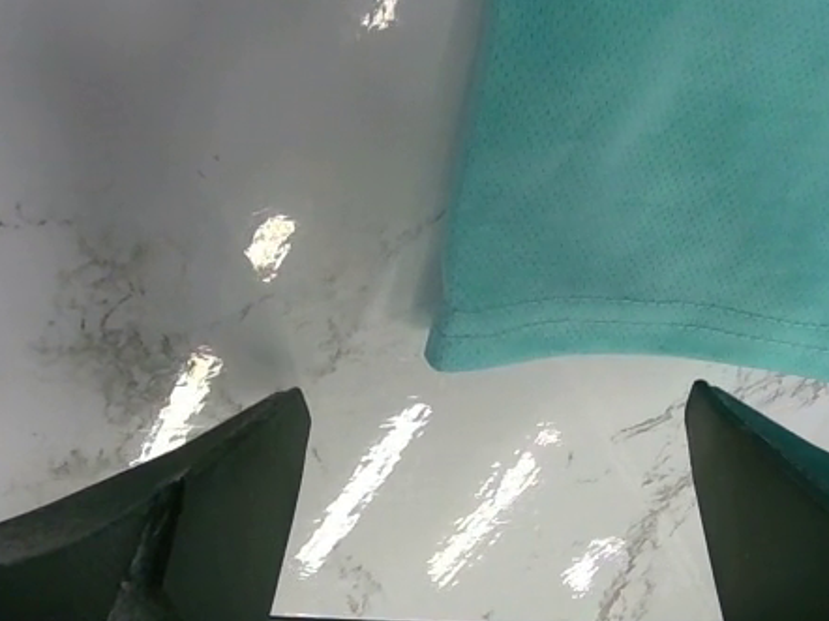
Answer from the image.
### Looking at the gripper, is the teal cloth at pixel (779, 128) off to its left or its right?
Pretty sure it's right.

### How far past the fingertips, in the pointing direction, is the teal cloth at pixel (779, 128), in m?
0.048 m from the fingertips.

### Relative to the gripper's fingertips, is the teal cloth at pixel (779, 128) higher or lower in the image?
In the image, the teal cloth at pixel (779, 128) appears higher than the gripper's fingertips.

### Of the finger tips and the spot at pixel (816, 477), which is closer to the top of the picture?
The finger tips are closer to the top edge than the spot at pixel (816, 477).

